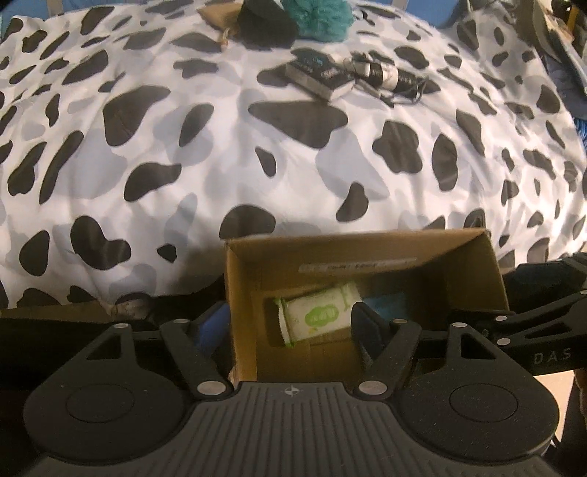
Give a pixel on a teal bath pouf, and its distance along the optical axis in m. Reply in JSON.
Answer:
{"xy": [319, 16], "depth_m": 0.303}

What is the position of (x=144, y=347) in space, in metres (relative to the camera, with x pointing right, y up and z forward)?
(-0.051, -0.036, 0.080)

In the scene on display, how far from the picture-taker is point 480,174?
28.7 cm

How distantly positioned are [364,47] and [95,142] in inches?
16.89

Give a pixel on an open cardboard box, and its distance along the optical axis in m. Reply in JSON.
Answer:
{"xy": [472, 256], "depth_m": 0.252}

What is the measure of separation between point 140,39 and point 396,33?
471 millimetres

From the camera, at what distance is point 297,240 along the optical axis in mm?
209

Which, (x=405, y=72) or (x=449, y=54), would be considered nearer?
(x=405, y=72)

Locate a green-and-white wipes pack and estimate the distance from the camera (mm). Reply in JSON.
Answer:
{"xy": [319, 315], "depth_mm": 322}

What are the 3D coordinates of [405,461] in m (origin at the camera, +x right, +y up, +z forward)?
(0.022, -0.041, 0.036)

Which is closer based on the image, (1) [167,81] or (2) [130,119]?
(2) [130,119]

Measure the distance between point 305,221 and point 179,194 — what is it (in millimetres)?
118

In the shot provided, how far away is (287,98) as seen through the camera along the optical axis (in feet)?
0.92

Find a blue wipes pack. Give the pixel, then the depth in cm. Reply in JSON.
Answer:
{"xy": [385, 302], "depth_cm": 34.5}

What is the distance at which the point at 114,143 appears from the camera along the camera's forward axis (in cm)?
22.3

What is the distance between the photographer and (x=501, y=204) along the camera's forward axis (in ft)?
0.97

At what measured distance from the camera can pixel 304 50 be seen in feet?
1.10

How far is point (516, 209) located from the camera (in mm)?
305

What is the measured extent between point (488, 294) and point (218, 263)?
0.28 m

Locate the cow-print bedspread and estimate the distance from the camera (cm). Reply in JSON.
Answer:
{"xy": [184, 146], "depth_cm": 23.5}

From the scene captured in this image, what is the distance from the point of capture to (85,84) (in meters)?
0.25

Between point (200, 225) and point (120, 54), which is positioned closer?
point (200, 225)

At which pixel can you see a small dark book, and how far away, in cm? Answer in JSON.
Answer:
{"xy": [319, 75], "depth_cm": 26.9}
